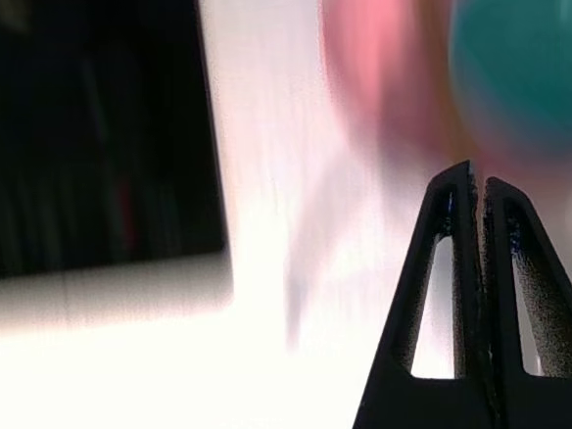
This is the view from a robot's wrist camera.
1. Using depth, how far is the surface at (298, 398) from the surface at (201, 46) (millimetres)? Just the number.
233
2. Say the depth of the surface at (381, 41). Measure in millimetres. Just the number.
381
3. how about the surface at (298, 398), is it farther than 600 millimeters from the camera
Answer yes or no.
No
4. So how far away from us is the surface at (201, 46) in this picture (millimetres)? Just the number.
431
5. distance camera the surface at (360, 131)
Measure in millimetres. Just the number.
376
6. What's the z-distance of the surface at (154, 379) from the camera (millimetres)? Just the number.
427
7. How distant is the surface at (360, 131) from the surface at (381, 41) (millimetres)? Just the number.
58
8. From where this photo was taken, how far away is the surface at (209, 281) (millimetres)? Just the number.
418
